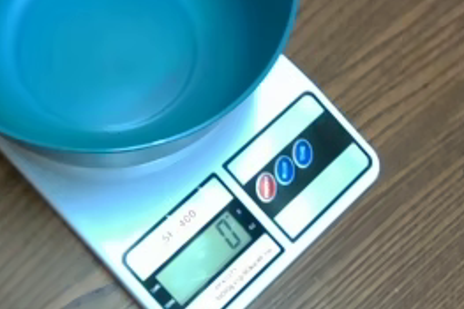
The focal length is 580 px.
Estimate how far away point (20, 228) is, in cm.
31.0
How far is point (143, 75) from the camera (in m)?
0.294
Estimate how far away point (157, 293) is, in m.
0.289
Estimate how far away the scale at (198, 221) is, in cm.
32.1
